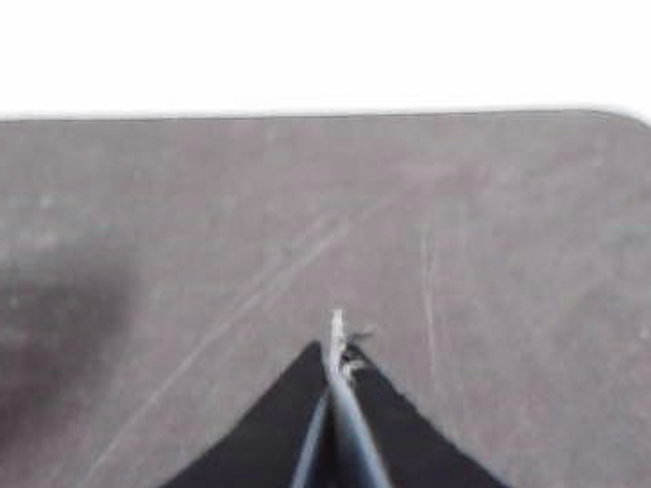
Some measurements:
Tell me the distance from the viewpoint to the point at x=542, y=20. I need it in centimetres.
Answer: 75.8 centimetres from the camera.
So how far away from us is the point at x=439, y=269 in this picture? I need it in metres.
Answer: 0.526 metres.
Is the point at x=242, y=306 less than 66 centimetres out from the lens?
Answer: Yes.
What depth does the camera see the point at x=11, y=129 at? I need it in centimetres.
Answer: The point at x=11, y=129 sits about 72.8 centimetres away.
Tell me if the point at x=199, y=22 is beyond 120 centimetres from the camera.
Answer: No.
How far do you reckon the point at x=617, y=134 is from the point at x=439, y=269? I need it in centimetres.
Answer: Best guess: 34.3 centimetres.
